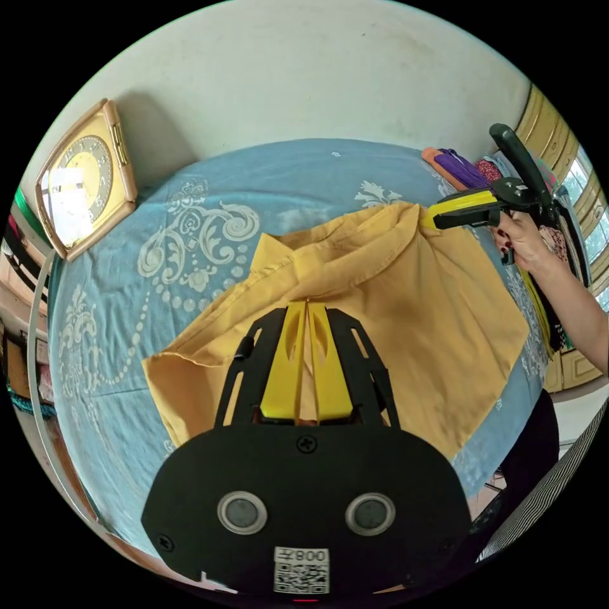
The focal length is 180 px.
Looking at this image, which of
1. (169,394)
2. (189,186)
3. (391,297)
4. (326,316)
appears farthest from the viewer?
(189,186)

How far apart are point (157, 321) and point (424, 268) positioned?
471 mm

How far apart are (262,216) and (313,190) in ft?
0.43

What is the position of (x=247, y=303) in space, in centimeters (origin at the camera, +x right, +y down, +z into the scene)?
(-7.8, -0.7, 22.9)

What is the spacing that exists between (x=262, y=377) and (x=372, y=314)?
0.21 meters

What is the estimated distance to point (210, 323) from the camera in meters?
0.21

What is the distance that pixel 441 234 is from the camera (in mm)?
304

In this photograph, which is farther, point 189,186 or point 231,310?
point 189,186

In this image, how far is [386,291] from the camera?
0.847 ft

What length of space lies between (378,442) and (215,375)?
0.706ft

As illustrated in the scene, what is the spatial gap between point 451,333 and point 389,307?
0.442 ft

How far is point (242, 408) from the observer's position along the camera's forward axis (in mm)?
61

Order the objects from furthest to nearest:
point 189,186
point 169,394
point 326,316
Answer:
point 189,186
point 169,394
point 326,316

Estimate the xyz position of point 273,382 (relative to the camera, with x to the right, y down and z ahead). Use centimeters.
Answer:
(-1.4, 3.1, 7.1)

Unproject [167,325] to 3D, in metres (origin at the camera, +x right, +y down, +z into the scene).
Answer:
(-0.217, 0.026, 0.228)

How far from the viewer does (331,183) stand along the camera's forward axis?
34.7 cm

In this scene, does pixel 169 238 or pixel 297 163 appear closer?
pixel 169 238

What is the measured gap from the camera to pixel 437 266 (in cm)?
28.5

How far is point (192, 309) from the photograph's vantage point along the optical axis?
240 millimetres

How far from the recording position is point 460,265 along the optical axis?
0.28 meters

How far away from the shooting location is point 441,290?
271mm

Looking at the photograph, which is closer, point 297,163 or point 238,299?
point 238,299

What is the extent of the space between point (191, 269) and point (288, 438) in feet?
1.00
